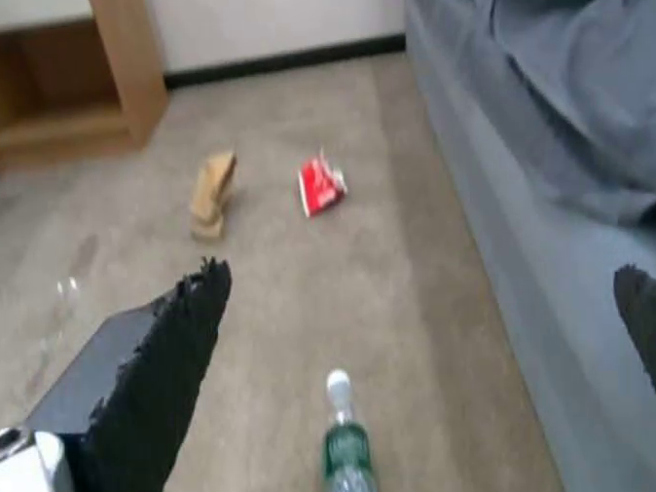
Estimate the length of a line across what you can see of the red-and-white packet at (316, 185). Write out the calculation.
Actual size ≈ 10.0 cm
Edges: (300, 191), (343, 176)
Size in the image = √((343 - 300)² + (191 - 176)²) = 46 px
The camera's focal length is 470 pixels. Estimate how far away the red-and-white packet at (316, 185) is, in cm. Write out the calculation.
Depth = focal length · actual size / size in the image = 470 · 10.0 / 46 = 102.2 cm
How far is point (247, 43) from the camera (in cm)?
164.0
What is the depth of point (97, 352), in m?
0.081
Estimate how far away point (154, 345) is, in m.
0.081
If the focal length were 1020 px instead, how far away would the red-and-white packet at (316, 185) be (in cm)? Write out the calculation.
Depth = focal length · actual size / size in the image = 1020 · 10.0 / 46 = 221.7 cm
